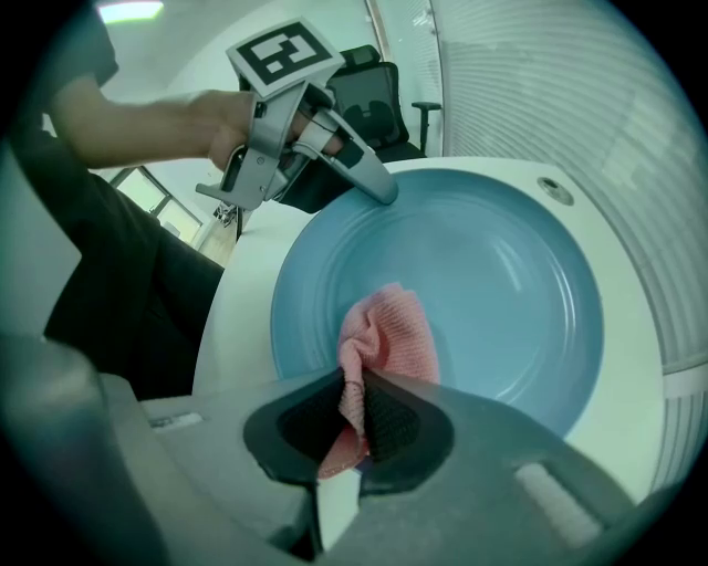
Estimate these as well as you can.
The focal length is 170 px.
Weighing point [323, 178] against the blue plate @ [486, 275] for camera distance, the nearer is the blue plate @ [486, 275].
Point [212, 344] and point [285, 166] differ in depth, and the closer of them is point [285, 166].
The camera is separated from the cloth @ [382, 337] by 11.5 cm.
In this photo, of point [413, 317] and point [281, 197], the more distant one is point [281, 197].
The z-distance from the camera to point [328, 152] is 11.6 cm.
The distance separating the cloth @ [382, 337] and the blue plate @ [486, 275] is roughly 10.4 cm.
Point [475, 275] appears at a camera distance of 12.7 cm.
In the real scene, point [413, 317] and point [475, 275] are separated by 7.4 cm, point to point.
